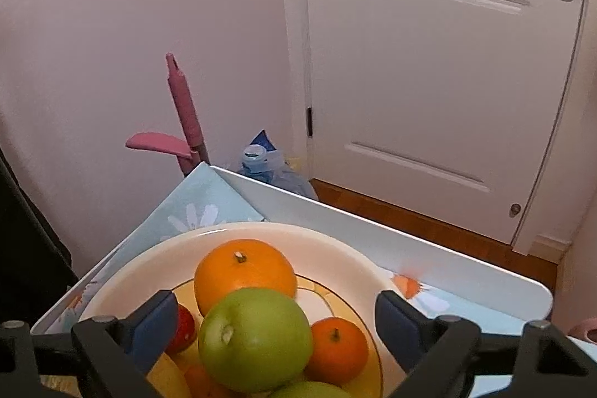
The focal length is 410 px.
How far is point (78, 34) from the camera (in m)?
0.637
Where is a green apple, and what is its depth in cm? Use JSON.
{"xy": [254, 340], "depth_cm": 17.0}
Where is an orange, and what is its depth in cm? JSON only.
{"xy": [235, 265], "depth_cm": 22.8}
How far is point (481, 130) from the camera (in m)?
1.043
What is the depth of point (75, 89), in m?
0.675
